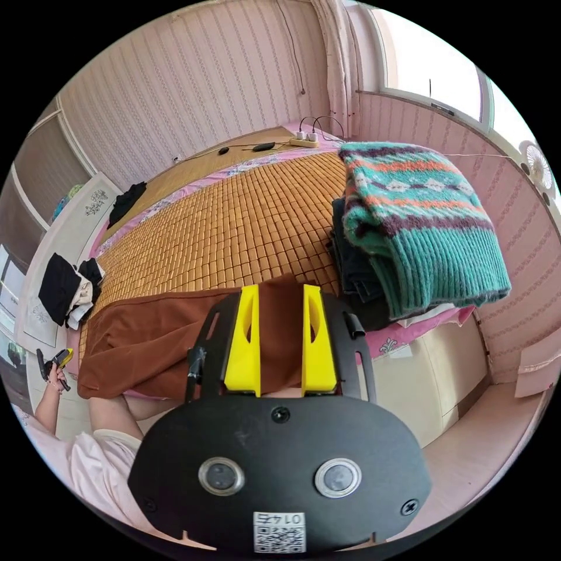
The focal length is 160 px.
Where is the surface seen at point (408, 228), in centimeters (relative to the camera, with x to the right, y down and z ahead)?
(11.8, -5.2, 11.8)

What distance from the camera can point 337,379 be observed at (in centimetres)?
5.9

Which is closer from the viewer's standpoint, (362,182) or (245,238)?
(362,182)

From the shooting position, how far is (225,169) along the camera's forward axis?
2.083 ft

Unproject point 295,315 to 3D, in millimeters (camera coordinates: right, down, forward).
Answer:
(24, 50, 261)

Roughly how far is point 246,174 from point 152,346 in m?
0.65

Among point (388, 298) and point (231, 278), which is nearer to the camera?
point (388, 298)

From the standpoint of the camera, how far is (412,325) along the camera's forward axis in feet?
0.73

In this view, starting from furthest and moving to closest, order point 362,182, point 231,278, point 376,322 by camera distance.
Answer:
point 231,278, point 376,322, point 362,182

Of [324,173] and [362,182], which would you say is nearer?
[362,182]

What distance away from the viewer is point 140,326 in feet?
1.02

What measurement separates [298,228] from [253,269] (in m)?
0.14

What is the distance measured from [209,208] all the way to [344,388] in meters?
0.57

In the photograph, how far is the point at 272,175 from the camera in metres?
0.51

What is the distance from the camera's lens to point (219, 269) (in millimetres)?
344

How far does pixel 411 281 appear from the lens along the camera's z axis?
0.12 metres

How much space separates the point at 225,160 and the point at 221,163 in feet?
0.13

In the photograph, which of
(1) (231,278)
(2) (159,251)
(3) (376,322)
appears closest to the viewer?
(3) (376,322)

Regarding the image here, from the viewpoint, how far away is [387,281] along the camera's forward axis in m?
0.15

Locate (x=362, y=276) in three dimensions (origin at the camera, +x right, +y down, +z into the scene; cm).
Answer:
(10.0, -1.1, 18.3)

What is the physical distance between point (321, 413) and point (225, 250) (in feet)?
1.23

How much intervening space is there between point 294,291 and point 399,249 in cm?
18.5

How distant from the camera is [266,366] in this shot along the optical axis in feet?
0.76
